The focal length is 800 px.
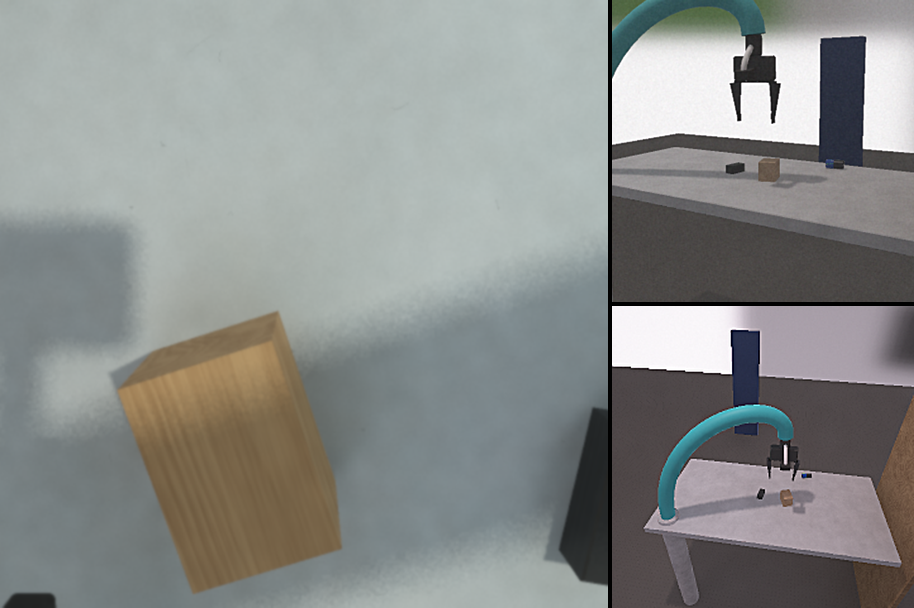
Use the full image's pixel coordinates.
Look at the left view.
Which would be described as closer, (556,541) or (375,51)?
(375,51)

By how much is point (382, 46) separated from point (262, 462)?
0.433 feet

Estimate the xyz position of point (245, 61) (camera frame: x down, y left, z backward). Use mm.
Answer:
(-76, 18, -248)

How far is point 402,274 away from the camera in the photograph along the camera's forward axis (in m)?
0.258

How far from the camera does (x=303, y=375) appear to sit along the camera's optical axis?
0.865 feet

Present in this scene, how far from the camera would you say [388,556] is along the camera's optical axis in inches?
10.76

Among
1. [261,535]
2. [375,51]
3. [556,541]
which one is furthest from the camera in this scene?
[556,541]

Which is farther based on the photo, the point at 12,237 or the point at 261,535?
the point at 12,237

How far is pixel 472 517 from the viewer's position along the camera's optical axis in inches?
10.67

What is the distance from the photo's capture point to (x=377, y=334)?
261 mm

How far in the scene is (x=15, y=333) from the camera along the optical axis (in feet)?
0.859

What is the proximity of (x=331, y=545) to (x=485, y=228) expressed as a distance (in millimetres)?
110

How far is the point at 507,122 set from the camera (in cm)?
25.1

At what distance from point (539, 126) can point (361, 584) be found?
16.4 cm

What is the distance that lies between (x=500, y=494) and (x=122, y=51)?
19.0 centimetres

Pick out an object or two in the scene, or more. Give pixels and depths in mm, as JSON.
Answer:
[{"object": "block", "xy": [233, 452], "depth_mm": 216}]

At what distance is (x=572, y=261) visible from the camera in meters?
0.258

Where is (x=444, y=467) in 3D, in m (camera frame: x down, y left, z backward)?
(0.055, -0.047, -0.268)
